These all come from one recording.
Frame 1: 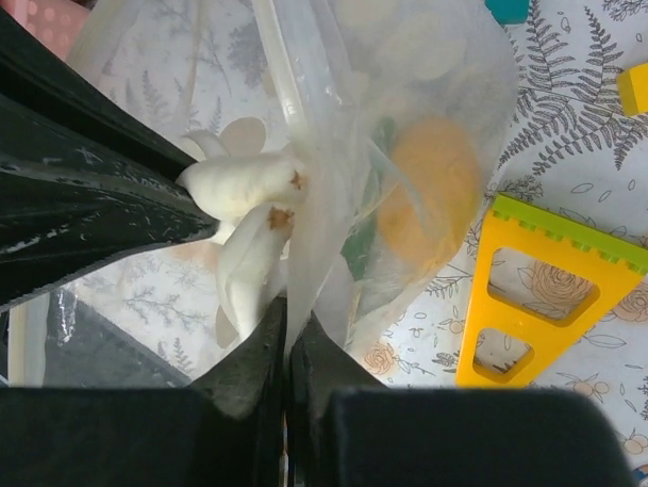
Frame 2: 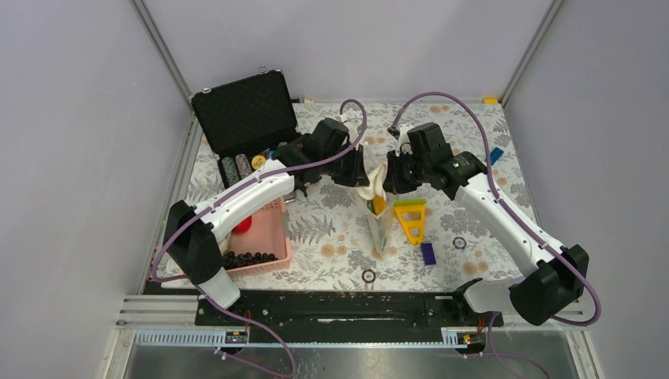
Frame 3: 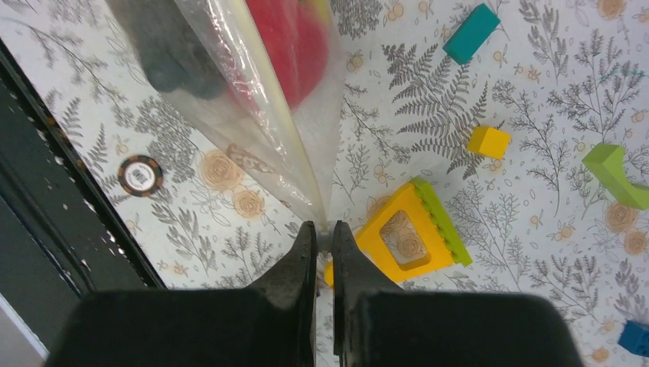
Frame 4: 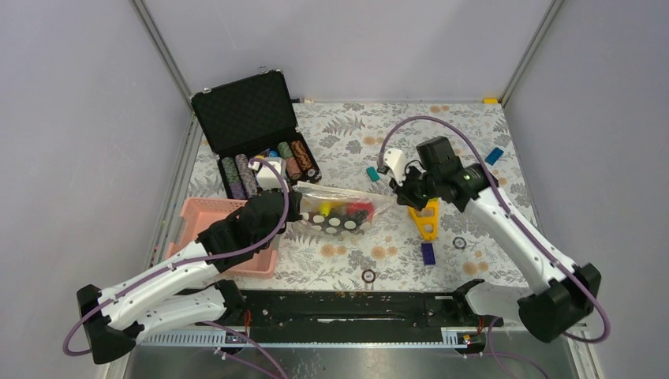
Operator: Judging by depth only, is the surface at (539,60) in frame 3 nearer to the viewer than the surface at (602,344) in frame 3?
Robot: yes
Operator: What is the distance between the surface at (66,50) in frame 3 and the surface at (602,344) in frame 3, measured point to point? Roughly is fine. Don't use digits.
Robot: sixty-five centimetres
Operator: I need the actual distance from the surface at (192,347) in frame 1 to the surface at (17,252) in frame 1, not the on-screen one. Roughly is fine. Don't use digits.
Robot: thirty-one centimetres
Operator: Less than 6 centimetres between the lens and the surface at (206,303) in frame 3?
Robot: yes
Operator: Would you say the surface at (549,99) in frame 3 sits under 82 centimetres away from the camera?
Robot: yes
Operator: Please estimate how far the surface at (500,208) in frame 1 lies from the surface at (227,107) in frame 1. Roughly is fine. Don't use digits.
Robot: twenty-one centimetres
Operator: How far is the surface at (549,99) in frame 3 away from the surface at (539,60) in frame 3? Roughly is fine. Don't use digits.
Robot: four centimetres
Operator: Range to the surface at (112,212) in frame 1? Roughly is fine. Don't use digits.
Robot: twelve centimetres
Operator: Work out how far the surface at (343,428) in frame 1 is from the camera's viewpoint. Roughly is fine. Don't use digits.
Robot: three centimetres
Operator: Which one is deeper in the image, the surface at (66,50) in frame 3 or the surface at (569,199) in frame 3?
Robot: the surface at (569,199) in frame 3
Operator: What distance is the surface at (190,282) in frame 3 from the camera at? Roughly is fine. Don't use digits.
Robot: thirty-three centimetres
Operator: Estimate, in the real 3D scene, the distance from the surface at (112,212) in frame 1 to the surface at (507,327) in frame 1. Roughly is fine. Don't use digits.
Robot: twenty-seven centimetres
